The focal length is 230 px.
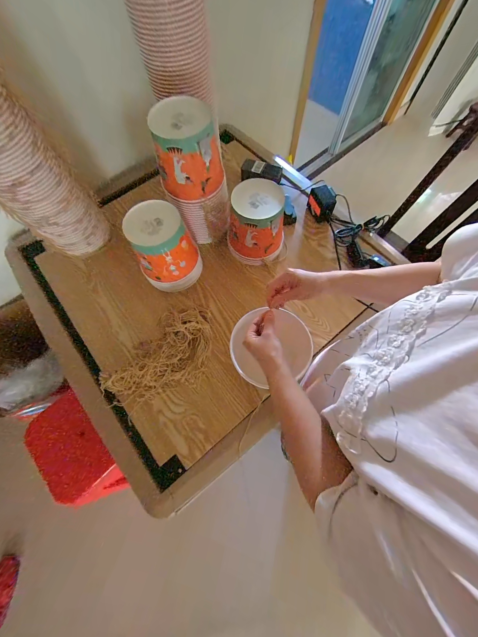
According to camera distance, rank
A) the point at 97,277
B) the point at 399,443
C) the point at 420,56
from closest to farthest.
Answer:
the point at 399,443, the point at 97,277, the point at 420,56

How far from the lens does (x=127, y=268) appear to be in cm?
69.3

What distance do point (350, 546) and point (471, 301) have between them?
286 mm

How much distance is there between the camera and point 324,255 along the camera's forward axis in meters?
0.692

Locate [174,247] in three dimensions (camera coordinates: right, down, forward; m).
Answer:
(-0.148, -0.164, 0.535)

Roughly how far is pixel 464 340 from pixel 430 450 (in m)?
0.106

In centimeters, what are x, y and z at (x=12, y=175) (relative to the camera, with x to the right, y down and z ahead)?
(-46.6, -29.4, 47.9)

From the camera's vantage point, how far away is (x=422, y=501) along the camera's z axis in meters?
0.173

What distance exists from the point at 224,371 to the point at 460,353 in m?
0.454

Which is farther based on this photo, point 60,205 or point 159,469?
point 60,205

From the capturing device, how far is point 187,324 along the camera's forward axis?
1.910ft

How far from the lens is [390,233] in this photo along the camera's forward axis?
1107 mm

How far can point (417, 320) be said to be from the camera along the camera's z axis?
0.273m

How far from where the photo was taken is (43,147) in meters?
0.505

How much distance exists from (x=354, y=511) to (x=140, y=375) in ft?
1.545

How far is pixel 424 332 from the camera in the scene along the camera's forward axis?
258mm

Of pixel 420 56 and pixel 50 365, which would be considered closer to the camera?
pixel 50 365

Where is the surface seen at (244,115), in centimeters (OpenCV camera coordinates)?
(2.6, -94.7, 108.9)

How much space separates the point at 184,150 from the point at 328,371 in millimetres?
512

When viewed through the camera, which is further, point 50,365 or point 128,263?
point 50,365

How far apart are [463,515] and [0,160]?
81.1cm

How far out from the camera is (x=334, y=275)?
0.425m

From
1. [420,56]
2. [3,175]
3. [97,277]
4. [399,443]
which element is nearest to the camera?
[399,443]
